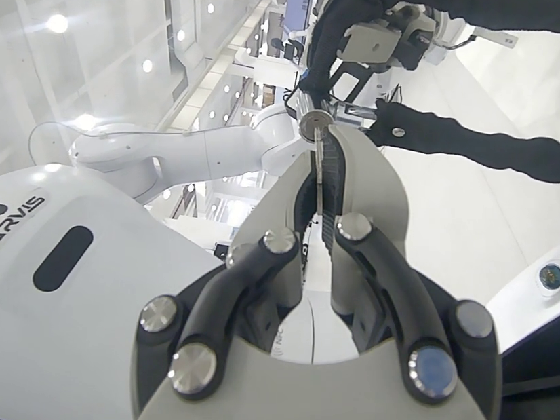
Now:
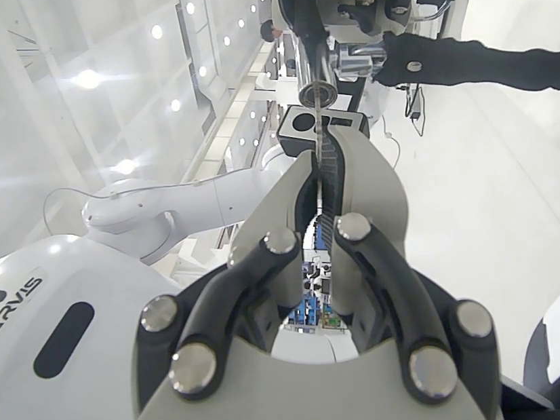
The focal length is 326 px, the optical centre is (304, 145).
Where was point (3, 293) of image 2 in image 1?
[4, 207]
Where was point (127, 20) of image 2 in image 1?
out of view
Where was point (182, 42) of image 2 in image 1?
[163, 1]
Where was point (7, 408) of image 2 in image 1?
[4, 317]
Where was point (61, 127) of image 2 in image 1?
[22, 70]
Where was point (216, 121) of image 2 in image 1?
[188, 90]
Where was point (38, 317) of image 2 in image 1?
[39, 233]
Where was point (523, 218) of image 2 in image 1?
[475, 219]
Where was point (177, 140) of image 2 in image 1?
[145, 103]
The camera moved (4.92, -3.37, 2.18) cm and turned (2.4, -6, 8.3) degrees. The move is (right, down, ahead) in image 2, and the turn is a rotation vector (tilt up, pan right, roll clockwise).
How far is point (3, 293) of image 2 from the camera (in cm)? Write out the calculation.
Match in image 1: (4, 207)
Lens distortion: too large to triangulate
Depth ≈ 28.3 cm
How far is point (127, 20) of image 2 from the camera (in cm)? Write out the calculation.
Match in image 1: out of view, so can't triangulate
Depth ≈ 423.2 cm
